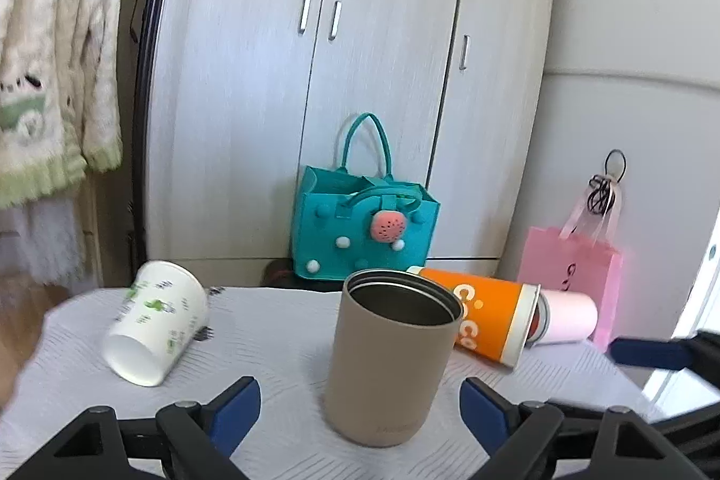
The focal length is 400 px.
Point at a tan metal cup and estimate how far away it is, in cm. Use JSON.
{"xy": [397, 325], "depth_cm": 21.4}
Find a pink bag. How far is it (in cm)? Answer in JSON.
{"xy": [559, 258], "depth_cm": 92.3}
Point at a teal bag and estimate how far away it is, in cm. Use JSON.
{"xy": [352, 222], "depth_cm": 77.7}
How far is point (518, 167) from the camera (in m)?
1.113
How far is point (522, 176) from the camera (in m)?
1.163
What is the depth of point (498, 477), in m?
0.064
